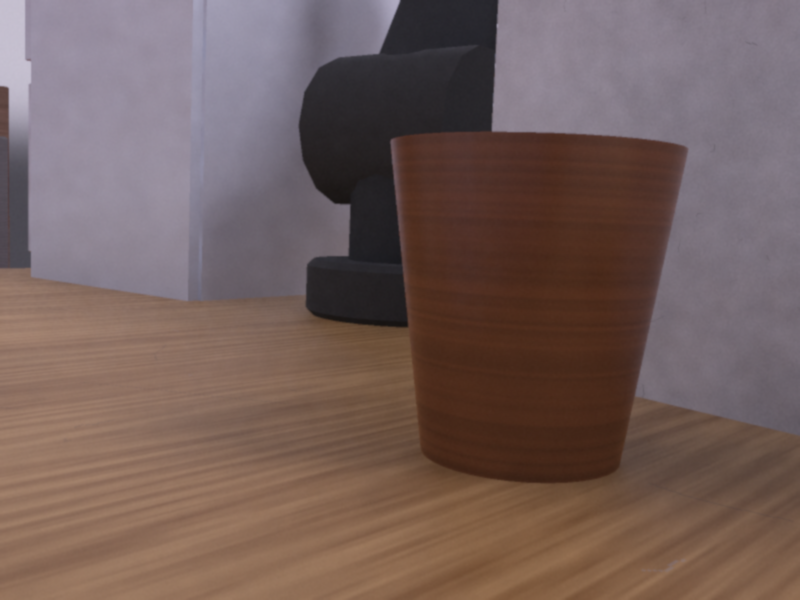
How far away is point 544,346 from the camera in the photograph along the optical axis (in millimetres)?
203

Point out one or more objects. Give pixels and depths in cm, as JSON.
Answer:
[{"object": "cup", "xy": [531, 293], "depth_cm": 20.0}]

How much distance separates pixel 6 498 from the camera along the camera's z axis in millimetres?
185

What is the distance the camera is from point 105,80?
641 millimetres

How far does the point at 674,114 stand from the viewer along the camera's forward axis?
30.7 cm

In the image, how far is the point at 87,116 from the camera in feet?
2.163

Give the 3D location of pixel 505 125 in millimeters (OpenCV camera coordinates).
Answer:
(46, -77, 378)

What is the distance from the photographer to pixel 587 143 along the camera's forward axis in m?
0.192

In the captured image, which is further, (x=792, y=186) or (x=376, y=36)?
(x=376, y=36)

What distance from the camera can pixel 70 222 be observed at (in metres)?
0.682

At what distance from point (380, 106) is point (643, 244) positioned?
1.045 feet

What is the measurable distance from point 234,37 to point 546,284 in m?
0.459

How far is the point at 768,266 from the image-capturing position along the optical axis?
279 mm

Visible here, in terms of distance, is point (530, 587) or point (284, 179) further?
point (284, 179)

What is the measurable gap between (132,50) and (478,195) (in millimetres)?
493

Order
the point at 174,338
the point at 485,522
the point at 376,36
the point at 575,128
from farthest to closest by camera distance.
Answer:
the point at 376,36 > the point at 174,338 > the point at 575,128 > the point at 485,522

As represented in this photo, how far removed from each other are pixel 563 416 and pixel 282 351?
20.8 centimetres

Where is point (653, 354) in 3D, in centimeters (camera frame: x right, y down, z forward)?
(9.3, 2.0, 31.7)
